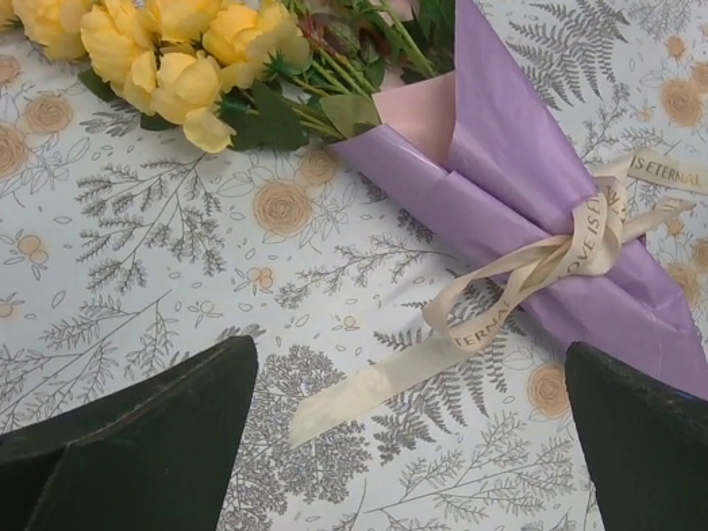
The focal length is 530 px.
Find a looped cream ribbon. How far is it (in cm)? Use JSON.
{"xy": [588, 251], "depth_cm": 33.4}
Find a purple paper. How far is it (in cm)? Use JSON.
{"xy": [512, 180], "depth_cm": 33.9}
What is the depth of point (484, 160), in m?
0.334
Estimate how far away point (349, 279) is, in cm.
37.3
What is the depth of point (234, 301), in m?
0.352
